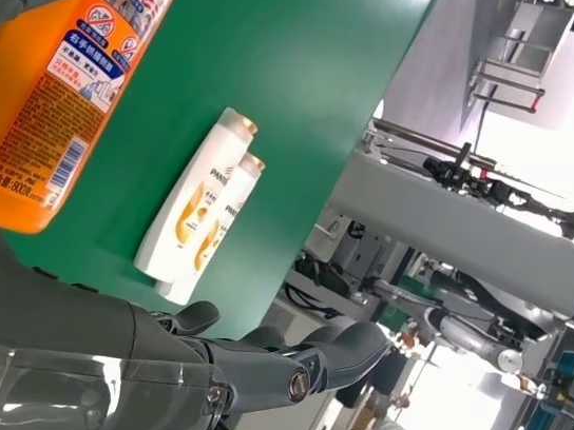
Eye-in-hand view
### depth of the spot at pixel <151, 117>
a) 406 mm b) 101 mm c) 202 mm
a) 406 mm

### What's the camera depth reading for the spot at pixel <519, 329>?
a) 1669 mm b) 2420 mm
a) 1669 mm

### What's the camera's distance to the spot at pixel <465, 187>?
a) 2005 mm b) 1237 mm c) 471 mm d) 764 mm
a) 2005 mm

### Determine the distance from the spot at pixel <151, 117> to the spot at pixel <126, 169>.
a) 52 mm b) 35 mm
a) 52 mm

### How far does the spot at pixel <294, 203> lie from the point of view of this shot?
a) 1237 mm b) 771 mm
b) 771 mm

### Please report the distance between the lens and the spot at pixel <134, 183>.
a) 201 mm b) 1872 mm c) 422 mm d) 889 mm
c) 422 mm

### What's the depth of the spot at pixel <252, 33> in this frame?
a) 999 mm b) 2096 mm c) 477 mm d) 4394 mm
c) 477 mm

